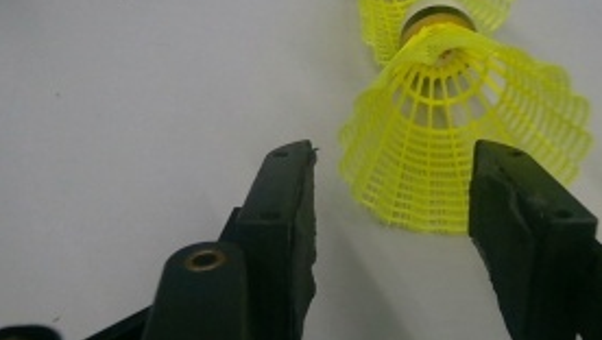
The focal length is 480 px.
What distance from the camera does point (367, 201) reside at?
0.14 meters

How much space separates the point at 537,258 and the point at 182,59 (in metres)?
0.14

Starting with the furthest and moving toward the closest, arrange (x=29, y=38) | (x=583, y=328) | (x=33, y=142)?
(x=29, y=38), (x=33, y=142), (x=583, y=328)

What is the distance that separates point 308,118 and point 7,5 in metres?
0.12

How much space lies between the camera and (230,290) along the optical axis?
6.3 centimetres

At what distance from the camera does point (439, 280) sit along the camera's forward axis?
0.448ft

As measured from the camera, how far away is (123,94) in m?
0.17

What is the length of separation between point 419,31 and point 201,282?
0.358 ft

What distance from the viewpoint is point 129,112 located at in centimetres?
16.5

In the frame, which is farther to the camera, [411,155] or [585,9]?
[585,9]

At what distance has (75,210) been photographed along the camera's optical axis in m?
0.15

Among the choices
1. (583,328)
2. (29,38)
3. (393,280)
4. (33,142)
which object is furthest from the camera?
(29,38)

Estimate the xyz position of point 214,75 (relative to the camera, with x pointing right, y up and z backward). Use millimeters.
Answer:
(-30, 34, -174)

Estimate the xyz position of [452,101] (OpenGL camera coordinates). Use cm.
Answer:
(5.2, 2.3, -15.7)

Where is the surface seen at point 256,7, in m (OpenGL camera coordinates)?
(-0.018, 0.066, -0.191)

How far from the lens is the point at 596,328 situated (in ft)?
0.21

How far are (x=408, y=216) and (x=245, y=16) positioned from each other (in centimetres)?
10.3

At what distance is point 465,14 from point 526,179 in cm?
8.9

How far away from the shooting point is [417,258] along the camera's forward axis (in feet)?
0.46

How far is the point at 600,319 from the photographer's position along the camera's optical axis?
64mm

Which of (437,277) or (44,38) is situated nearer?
(437,277)

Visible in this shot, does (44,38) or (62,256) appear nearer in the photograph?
(62,256)
